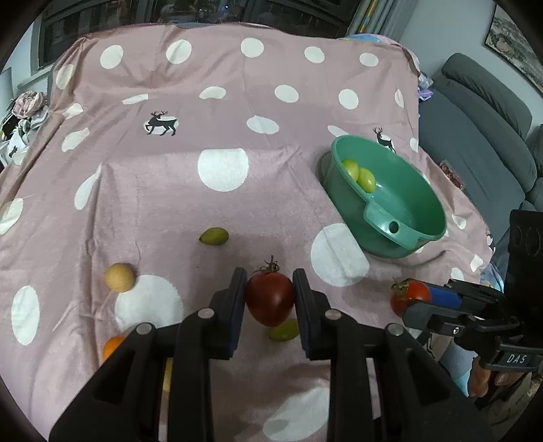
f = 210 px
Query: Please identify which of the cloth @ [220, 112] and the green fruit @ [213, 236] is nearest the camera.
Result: the green fruit
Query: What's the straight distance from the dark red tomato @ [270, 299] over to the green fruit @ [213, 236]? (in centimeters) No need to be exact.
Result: about 12 cm
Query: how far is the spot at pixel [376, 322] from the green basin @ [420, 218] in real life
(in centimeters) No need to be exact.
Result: about 22 cm
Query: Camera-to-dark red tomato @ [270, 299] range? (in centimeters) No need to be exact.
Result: about 10 cm
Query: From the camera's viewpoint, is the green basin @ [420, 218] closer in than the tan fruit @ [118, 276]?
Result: no
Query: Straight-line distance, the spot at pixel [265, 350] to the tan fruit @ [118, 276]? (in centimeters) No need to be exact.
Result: about 14 cm
